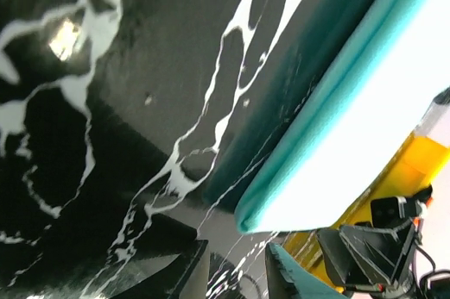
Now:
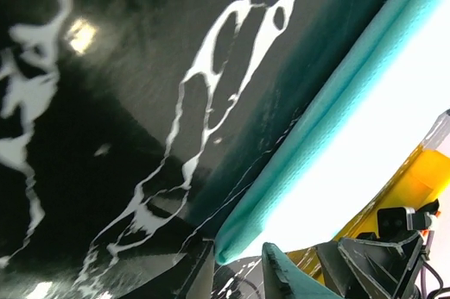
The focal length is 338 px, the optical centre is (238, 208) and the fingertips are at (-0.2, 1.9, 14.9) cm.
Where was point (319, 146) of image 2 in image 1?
[332, 116]
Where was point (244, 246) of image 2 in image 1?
[263, 216]
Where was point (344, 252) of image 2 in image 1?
[344, 238]
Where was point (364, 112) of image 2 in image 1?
[376, 80]
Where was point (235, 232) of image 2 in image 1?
[255, 202]
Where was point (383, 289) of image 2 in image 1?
[381, 271]
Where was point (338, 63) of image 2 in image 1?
[352, 30]
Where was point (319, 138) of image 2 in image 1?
[333, 108]
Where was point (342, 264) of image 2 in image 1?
[343, 251]
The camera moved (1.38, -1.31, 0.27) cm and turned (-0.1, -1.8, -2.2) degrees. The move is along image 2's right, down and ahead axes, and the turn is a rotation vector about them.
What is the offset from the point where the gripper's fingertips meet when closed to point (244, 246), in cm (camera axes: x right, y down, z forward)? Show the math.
Match in image 1: (263, 216)
Lens distortion: small
With the camera's turn undone = (263, 216) rotated by (0.1, 1.8, 2.2) degrees = (273, 217)
Parallax in x = 273 - 244 = 29 px
Pixels from centre = 273 - 238 = 35 px
Depth = (focal length · move right - pixels from centre · move ahead) / parallax = (338 · 1.38 - 35 · 0.27) / 29 = (466.44 - 9.45) / 29 = 456.99 / 29 = 15.8 cm
Right of the camera = (x - centre x) · depth / focal length = (244 - 238) · 15.8 / 338 = 0.3 cm
Down from the camera = (y - centre y) · depth / focal length = (246 - 208) · 15.8 / 338 = 1.8 cm
From the fingertips = (right, down, depth) - fingertips = (0.3, 1.8, 15.8) - (-0.2, 1.9, 14.9) = (0.5, -0.1, 0.9) cm
Between the fingers? maybe
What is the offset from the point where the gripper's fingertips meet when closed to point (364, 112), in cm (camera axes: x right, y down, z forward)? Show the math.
Match in image 1: (376, 80)
Lens distortion: small
With the camera's turn undone = (376, 80) rotated by (0.1, 1.8, 2.2) degrees = (394, 83)
Parallax in x = 394 - 364 = 30 px
Pixels from centre = 394 - 238 = 156 px
Depth = (focal length · move right - pixels from centre · move ahead) / parallax = (338 · 1.38 - 156 · 0.27) / 30 = (466.44 - 42.12) / 30 = 424.32 / 30 = 14.1 cm
Right of the camera = (x - centre x) · depth / focal length = (364 - 238) · 14.1 / 338 = 5.3 cm
Down from the camera = (y - centre y) · depth / focal length = (112 - 208) · 14.1 / 338 = -4.0 cm
From the fingertips = (right, down, depth) - fingertips = (5.3, -4.0, 14.1) - (-0.2, 1.9, 14.9) = (5.5, -5.9, -0.8) cm
Between the fingers? no
